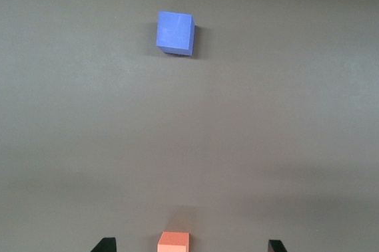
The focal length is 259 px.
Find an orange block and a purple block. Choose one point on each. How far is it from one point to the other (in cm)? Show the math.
Orange block: pixel (172, 251), depth ≈ 53.0 cm
Purple block: pixel (176, 33), depth ≈ 45.2 cm
Offset across the image ≈ 41.6 cm
Depth offset = 53.0 − 45.2 = 7.8 cm
Total distance = √(offset across the image² + depth offset²) = √(41.6² + 7.8²) = 42.3 cm
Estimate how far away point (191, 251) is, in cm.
58.9
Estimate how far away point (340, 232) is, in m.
0.575
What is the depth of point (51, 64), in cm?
52.4
